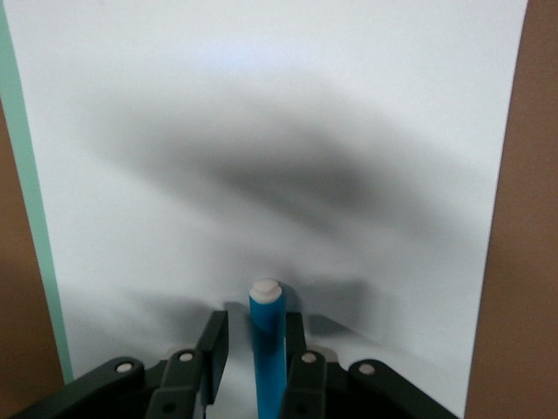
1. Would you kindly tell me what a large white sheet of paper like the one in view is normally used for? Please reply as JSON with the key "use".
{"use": "writing or drawing on"}
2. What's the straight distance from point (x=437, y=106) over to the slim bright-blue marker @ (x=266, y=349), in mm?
133 mm
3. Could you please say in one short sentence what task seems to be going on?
A gripper seems to be holding a marker over a sheet of paper, perhaps to draw or write.
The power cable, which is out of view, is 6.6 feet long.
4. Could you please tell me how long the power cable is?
6.6 feet
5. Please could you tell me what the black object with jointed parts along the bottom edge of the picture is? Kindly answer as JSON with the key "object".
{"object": "gripper"}
